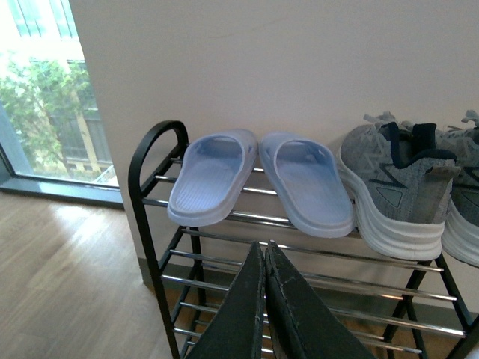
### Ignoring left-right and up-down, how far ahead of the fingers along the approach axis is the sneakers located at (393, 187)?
0.181 meters

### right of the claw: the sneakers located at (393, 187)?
yes

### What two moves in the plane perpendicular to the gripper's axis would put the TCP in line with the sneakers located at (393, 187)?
0.146 meters right, then 0.084 meters down

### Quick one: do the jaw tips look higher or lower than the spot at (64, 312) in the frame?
higher

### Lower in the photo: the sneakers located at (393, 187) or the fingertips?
the fingertips

